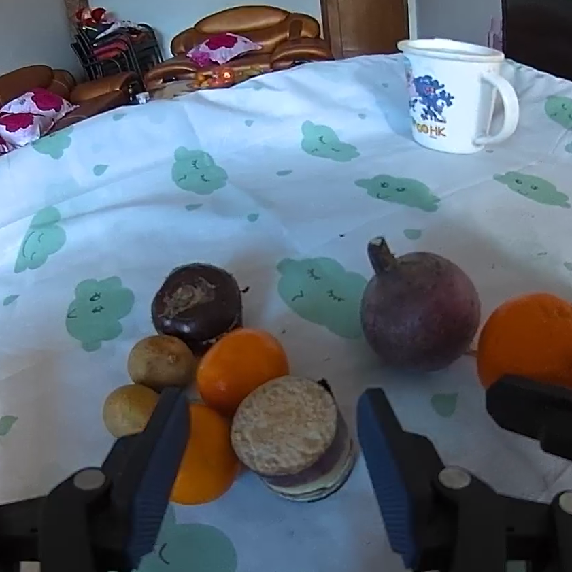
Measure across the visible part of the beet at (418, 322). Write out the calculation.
Real size ≈ 4.6 cm
Edges: (413, 370), (427, 252)
Size in pixels = √((427 − 413)² + (370 − 252)²) = 119 px
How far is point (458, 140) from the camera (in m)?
0.325
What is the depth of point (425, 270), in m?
0.149
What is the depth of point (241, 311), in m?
0.194
